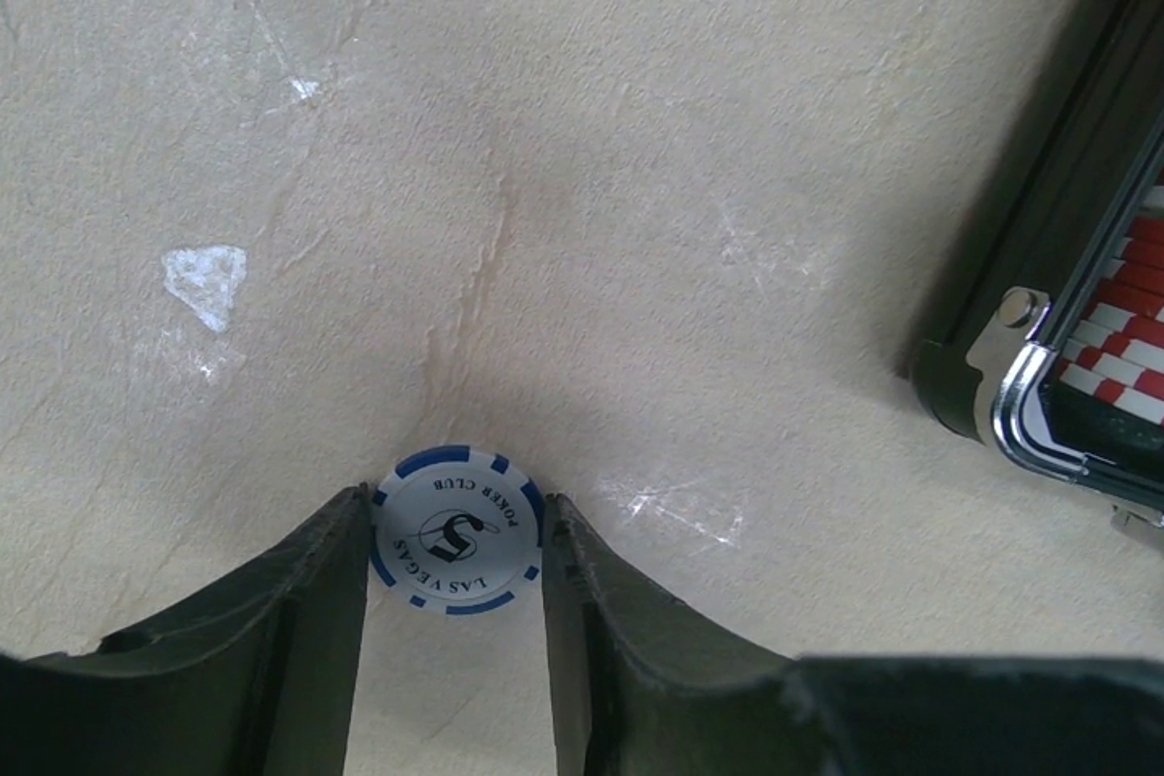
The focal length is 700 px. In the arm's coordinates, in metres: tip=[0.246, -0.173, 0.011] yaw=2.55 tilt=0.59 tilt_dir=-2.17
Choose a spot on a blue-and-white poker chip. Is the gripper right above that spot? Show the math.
Blue-and-white poker chip: pixel (456, 500)
Going straight down, the gripper lands at: (456, 507)
Error right in the image ~ 0.000 m
Error up in the image ~ 0.004 m
Image right, in the arm's axes = (cos(yaw), sin(yaw)) = (cos(2.55), sin(2.55)) = (-0.830, 0.558)
Image up, in the arm's axes = (-sin(yaw), cos(yaw)) = (-0.558, -0.830)
Move = error right * image right + error up * image up = 0.000 * (-0.830, 0.558) + 0.004 * (-0.558, -0.830) = (-0.002, -0.003) m
Goal = tip + move = (0.246, -0.173) + (-0.002, -0.003) = (0.244, -0.176) m
Length of the move = sqrt((-0.002)**2 + (-0.003)**2) = 0.004 m
Lined up (within 0.02 m)? 0.004 < 0.02, so yes
